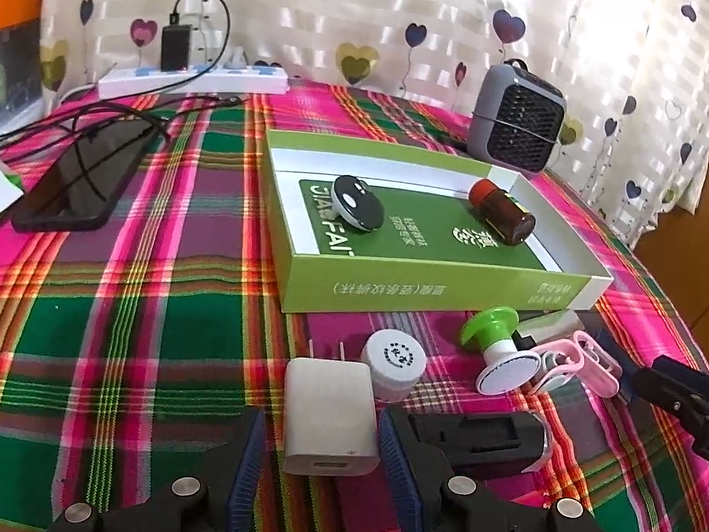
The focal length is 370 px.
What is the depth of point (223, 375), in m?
0.148
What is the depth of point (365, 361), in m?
0.148
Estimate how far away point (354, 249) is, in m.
0.214
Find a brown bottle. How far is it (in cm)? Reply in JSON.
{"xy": [504, 216], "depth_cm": 24.6}
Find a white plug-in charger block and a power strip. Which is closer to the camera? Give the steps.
White plug-in charger block: at (331, 411), depth ≈ 12.5 cm
Power strip: at (117, 84), depth ≈ 34.8 cm
Comparison: 12.5 < 34.8
Answer: white plug-in charger block
